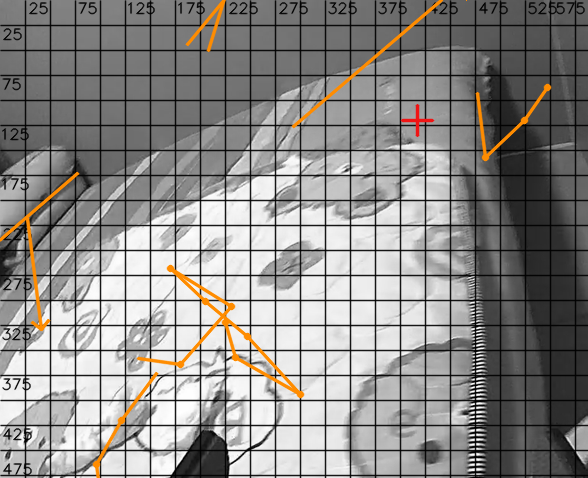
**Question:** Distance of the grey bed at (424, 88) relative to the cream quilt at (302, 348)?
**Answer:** About 84 centimetres

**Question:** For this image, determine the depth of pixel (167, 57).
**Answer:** About 176 centimetres

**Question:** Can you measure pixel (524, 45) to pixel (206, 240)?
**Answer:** About 130 centimetres

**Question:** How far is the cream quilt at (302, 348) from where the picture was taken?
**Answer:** About 43 centimetres

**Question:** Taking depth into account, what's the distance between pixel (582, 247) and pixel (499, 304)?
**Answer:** About 84 centimetres

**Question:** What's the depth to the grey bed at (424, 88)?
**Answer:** About 106 centimetres

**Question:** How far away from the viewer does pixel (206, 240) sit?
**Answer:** About 73 centimetres

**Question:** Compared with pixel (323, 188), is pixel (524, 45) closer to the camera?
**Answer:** No

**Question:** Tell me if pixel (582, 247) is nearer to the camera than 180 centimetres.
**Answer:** Yes

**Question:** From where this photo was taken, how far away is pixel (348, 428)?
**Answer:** About 33 centimetres

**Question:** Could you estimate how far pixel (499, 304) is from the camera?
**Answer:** About 44 centimetres

